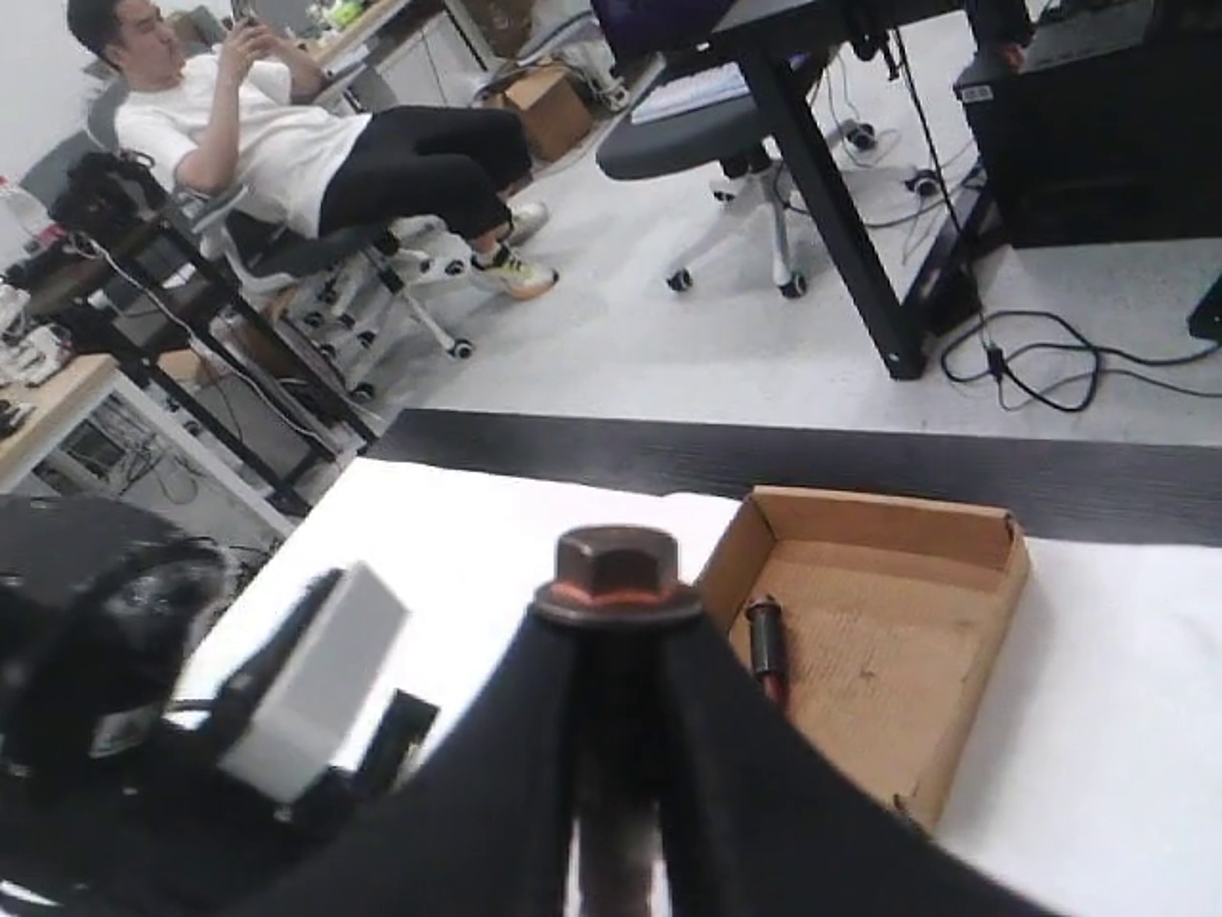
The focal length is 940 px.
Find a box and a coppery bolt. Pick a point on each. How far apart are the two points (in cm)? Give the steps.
Box: pixel (898, 591), depth ≈ 50.7 cm
Coppery bolt: pixel (600, 558), depth ≈ 10.6 cm
Difference across the image ≈ 17.4 cm
Depth difference = 50.7 - 10.6 = 40.1 cm
Total distance = sqrt(difference across the image^2 + depth difference^2) = sqrt(17.4^2 + 40.1^2) = 43.7 cm
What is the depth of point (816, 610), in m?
0.53
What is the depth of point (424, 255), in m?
3.28
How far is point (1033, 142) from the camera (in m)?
1.64
